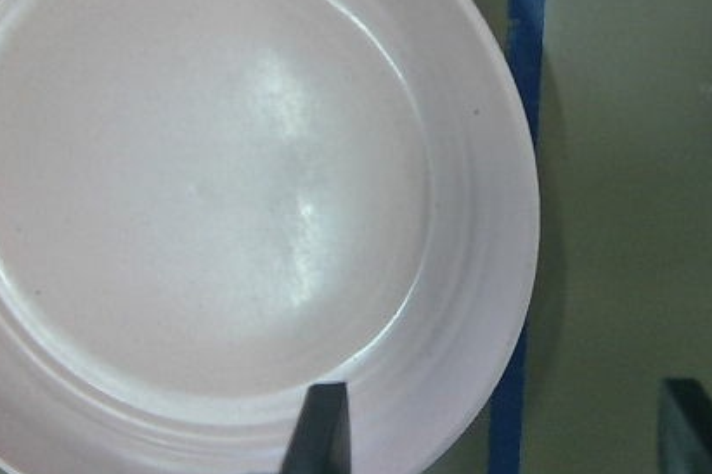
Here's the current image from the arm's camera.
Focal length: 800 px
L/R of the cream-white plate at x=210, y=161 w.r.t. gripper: Left.
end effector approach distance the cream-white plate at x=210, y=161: 8cm.
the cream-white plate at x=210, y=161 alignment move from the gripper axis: Left by 8cm, up by 4cm.
